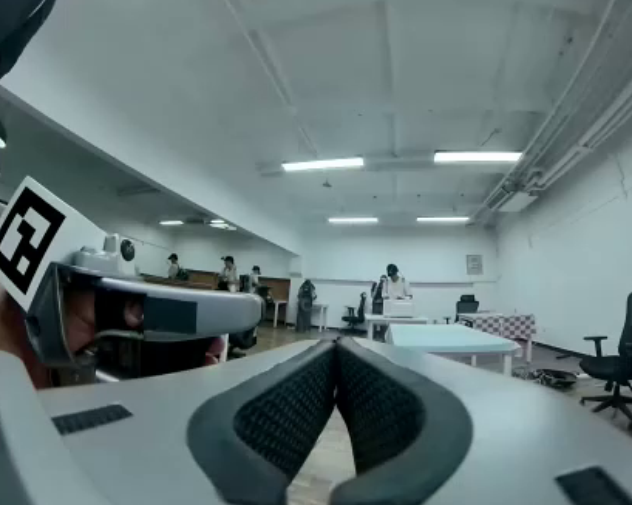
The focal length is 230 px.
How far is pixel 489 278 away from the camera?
528.0 cm

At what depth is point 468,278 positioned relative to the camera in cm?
545.2

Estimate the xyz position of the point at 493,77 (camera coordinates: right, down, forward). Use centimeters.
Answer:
(224.8, -219.3, 198.5)

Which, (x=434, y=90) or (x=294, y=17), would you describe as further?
(x=434, y=90)

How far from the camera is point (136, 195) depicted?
19.560 ft

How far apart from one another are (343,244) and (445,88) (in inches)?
182.14

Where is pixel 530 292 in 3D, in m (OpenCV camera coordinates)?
(4.360, 0.956, 3.687)

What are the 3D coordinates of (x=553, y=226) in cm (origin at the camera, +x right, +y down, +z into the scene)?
(417.0, -34.6, 291.5)

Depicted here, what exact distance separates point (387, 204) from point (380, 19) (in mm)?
4331

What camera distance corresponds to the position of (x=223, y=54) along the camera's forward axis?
2241 mm

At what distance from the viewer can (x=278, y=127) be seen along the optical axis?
3.538 metres

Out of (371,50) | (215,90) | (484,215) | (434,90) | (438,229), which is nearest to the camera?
(371,50)

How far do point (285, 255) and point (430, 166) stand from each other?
4140mm

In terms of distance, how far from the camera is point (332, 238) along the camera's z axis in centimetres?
654.1

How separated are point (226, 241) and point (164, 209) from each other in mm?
2291

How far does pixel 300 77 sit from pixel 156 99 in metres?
2.103

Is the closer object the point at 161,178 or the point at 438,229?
the point at 161,178

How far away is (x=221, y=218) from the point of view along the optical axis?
4.029 meters

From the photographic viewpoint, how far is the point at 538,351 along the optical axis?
2.972 meters

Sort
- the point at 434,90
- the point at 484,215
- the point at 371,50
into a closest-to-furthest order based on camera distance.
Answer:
1. the point at 371,50
2. the point at 434,90
3. the point at 484,215

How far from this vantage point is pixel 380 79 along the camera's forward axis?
2.445 meters

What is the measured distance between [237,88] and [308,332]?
17.829 ft
